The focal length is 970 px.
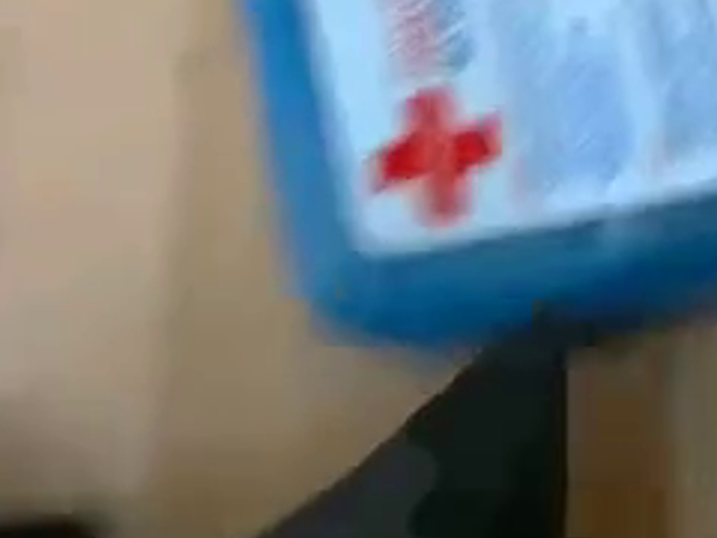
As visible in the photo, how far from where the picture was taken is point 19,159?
0.697 feet

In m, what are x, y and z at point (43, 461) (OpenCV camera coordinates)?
(-0.057, 0.036, 0.201)

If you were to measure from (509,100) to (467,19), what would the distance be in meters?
0.014

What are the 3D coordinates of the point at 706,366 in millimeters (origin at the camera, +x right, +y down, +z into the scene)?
(61, 17, 163)

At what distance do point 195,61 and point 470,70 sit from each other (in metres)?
0.083

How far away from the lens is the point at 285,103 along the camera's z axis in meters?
0.146

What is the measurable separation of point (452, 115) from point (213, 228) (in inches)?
2.88

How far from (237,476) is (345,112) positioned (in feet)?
0.255

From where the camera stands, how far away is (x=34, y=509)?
0.201 meters

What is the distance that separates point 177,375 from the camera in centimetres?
19.5

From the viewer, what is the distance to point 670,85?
127mm

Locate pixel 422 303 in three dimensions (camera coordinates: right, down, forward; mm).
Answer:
(9, 5, 138)

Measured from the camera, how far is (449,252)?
0.445 feet

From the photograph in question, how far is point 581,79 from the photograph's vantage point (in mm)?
132

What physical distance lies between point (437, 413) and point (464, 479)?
1.2cm

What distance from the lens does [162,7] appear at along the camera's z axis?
208mm

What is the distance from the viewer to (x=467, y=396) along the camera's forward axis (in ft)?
0.267

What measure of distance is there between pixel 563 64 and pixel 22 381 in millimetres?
127

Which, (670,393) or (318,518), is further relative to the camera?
(670,393)
